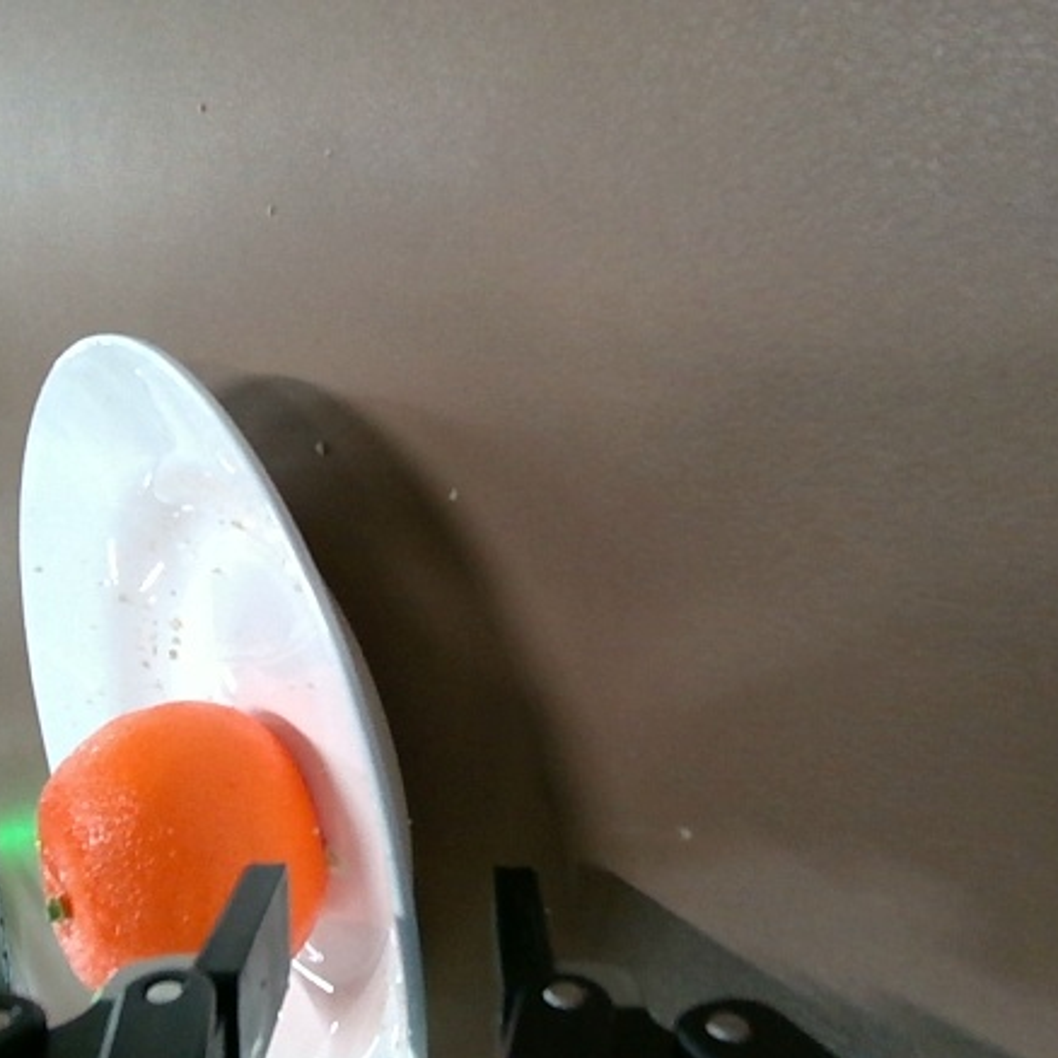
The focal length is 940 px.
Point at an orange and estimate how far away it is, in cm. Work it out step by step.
Pixel: (182, 795)
Edges: (42, 860), (314, 813)
Apparent size = sqrt((314 - 42)^2 + (860 - 813)^2) = 276 px
Real size ≈ 6.0 cm
Distance from the camera = focal length * real size / apparent size = 940 * 6.0 / 276 = 20.4 cm
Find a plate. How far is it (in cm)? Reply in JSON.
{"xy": [170, 578], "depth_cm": 26.4}
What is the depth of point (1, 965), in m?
0.716
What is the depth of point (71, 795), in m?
0.203
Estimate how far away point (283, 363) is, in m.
0.216
